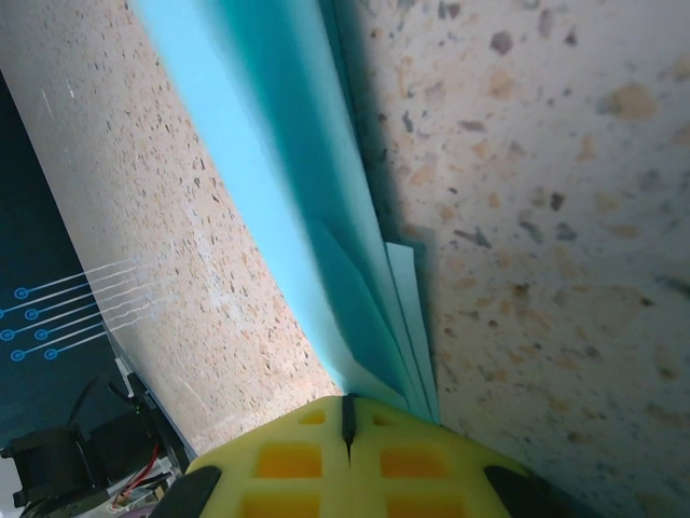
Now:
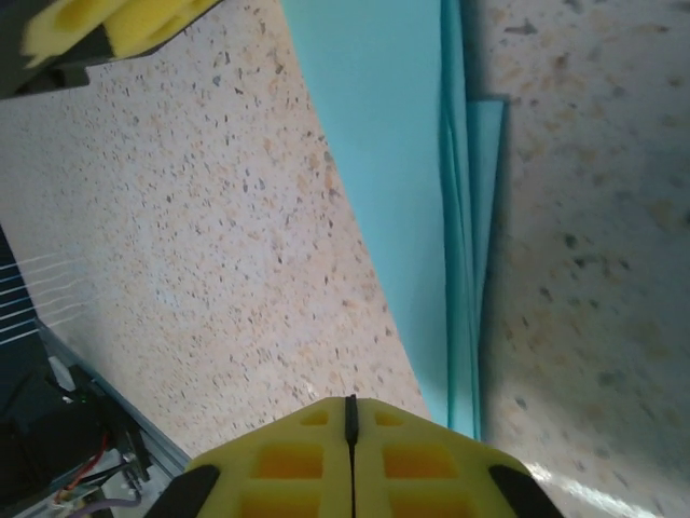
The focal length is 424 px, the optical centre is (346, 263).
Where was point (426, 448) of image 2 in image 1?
on the gripper
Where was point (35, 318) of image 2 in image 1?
[102, 323]
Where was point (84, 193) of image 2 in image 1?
[118, 238]
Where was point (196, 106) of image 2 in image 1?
[186, 197]
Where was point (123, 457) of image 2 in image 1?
[171, 468]
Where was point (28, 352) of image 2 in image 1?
[97, 353]
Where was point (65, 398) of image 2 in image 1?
[123, 406]
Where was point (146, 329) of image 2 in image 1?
[177, 370]
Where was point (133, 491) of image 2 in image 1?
hidden
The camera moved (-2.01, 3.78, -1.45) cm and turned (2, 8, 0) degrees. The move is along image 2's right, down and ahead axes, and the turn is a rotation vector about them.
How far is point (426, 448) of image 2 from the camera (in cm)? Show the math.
Match in image 1: it moves with the camera, so can't triangulate
Depth by eye ~ 6.9 cm
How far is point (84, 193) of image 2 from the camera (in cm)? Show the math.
Match in image 1: (118, 238)
Lens distortion: small
With the camera's turn undone = (118, 238) rotated by (-2, -8, 0) degrees = (35, 251)
Shift in y = 251 - 193 = 58 px
Pixels from centre = 251 - 263 = -12 px
Depth = (focal length * move down - pixels from centre * move ahead) / shift = (424 * 3.78 - (-12) * (-1.45)) / 58 = (1602.72 - 17.4) / 58 = 1585.32 / 58 = 27.3 cm
